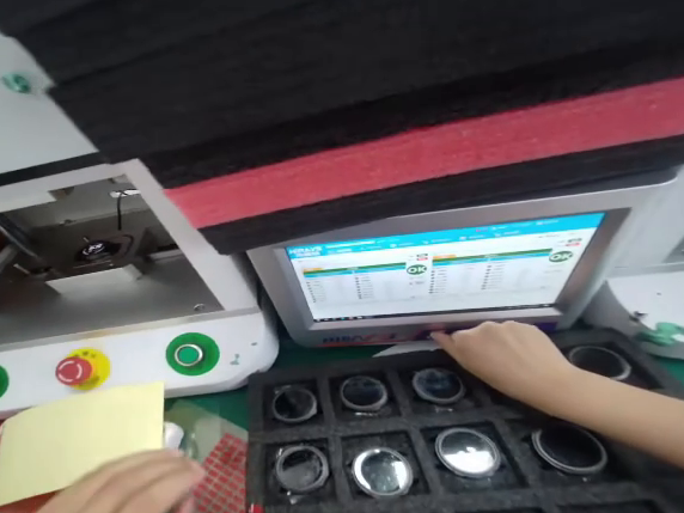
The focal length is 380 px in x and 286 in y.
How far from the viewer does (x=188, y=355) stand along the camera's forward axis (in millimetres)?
363

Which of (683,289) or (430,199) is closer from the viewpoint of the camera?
(430,199)

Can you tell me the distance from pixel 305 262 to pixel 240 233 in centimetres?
7.7

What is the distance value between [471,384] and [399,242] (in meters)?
0.191

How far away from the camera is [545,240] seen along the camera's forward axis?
312 mm

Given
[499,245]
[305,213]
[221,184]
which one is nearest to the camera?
[221,184]

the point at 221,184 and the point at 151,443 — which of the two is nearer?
the point at 221,184

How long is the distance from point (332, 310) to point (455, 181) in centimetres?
19.3

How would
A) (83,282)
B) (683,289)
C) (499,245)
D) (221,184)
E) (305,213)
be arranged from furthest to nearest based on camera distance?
(83,282)
(683,289)
(499,245)
(305,213)
(221,184)

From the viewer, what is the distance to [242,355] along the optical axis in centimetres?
37.7

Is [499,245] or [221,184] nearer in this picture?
[221,184]

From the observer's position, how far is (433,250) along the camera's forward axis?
31.2 centimetres

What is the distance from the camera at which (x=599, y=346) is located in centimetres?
39.9

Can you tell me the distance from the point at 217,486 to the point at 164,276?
298mm

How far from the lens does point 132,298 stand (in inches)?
16.81

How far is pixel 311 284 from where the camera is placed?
0.336 metres

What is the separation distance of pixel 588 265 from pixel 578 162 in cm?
12.5

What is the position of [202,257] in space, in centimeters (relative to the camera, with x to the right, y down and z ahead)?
(-12.1, 0.1, 31.5)

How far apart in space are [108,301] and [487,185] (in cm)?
42.7

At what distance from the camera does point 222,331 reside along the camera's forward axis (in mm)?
384

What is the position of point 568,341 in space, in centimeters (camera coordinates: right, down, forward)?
(20.9, 10.8, 40.1)

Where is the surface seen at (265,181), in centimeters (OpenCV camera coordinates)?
(-4.3, -5.5, 21.2)

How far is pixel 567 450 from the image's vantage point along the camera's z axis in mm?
311
